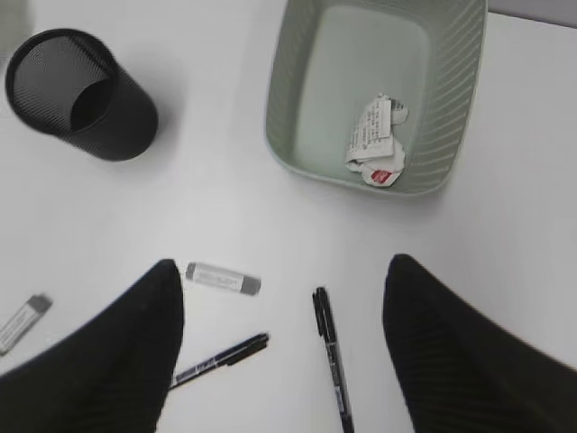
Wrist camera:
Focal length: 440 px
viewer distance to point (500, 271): 40.6cm
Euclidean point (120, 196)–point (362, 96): 24.6cm
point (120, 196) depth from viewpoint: 40.8cm
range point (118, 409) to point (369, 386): 35.8cm
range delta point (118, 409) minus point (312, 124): -34.8cm
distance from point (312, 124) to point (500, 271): 21.9cm
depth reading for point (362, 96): 42.7cm
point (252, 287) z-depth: 39.4cm
